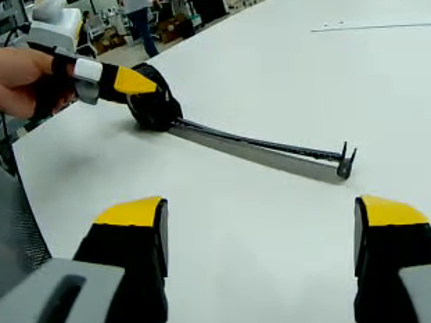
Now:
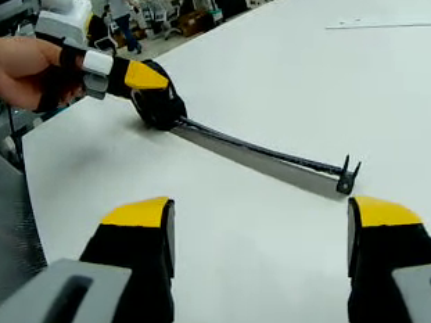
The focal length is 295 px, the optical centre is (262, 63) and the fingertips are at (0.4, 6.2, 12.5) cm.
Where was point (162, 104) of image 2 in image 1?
[159, 106]
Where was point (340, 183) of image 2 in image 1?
[339, 169]
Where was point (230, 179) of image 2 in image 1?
[229, 176]
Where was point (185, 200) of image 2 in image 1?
[180, 200]
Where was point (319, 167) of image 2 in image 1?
[318, 154]
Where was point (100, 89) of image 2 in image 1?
[92, 95]
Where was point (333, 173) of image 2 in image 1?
[332, 160]
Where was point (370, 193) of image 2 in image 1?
[375, 191]
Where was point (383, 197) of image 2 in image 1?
[388, 196]
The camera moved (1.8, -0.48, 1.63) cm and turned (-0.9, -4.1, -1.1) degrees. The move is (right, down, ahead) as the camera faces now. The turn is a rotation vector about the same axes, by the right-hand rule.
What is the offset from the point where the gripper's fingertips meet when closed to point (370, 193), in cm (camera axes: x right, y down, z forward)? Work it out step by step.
Match in image 1: (375, 191)
Lens distortion: too large to triangulate
Estimated depth ≈ 18.0 cm
Right of the camera ≈ 7.5 cm
Down from the camera ≈ 9.0 cm
From the fingertips = (right, down, depth) - fingertips = (7.5, 9.0, 18.0) - (0.4, 6.2, 12.5) = (7.1, 2.8, 5.5) cm
Would the fingertips close on that exact spot? no
